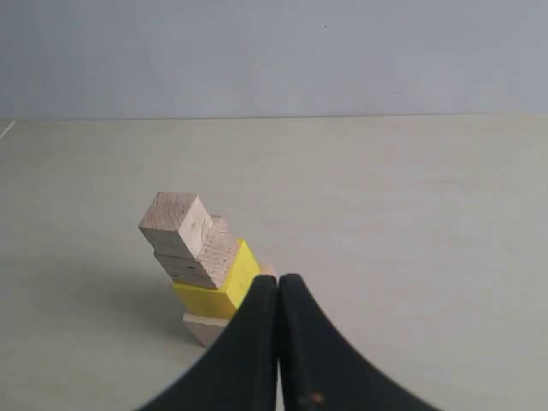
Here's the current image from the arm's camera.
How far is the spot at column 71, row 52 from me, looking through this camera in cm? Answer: 77.4 cm
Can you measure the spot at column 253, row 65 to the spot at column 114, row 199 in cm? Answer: 32.4 cm
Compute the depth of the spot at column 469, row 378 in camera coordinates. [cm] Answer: 41.7 cm
